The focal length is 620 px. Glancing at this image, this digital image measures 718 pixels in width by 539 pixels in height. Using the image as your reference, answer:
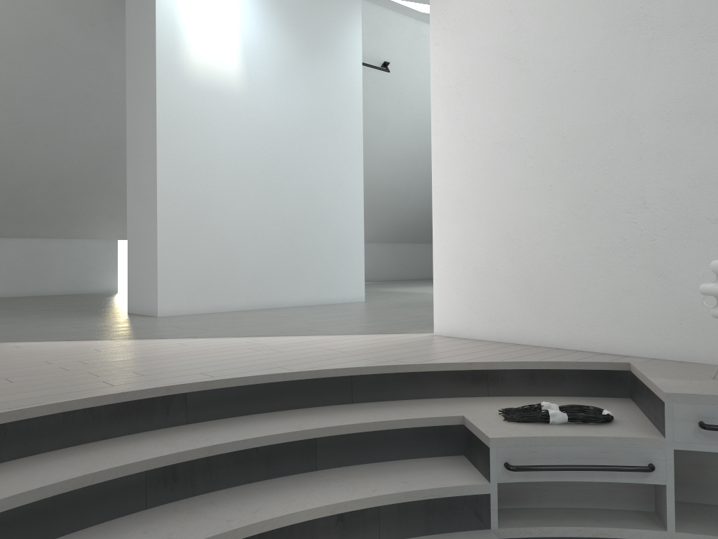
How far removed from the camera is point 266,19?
6708 mm

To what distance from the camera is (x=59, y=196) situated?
30.5ft

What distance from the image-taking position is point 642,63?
3177mm

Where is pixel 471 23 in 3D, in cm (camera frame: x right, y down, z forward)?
(72, -145, 397)

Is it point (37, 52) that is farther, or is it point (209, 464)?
point (37, 52)

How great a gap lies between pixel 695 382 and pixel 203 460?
197 cm

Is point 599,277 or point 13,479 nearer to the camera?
point 13,479

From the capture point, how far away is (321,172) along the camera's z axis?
719 centimetres

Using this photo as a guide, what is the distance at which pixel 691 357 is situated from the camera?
3001mm

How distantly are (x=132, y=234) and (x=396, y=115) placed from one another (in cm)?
616

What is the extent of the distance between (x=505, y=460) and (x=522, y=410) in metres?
0.39

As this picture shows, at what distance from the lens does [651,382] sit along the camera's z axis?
2.56m

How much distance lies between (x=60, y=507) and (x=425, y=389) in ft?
5.52

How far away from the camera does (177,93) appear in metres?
6.00

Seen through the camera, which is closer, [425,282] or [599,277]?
[599,277]

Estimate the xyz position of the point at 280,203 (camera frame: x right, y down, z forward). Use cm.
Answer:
(-85, -51, 679)

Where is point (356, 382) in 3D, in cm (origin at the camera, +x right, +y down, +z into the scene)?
(-1, 63, 297)

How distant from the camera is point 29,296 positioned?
9668mm

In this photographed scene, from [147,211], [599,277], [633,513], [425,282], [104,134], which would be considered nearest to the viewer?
[633,513]

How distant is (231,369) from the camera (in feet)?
9.67

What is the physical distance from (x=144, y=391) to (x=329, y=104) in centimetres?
533

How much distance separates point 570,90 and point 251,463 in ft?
8.44

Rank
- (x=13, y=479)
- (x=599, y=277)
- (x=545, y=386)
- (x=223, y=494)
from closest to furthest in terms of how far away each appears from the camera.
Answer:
(x=13, y=479)
(x=223, y=494)
(x=545, y=386)
(x=599, y=277)
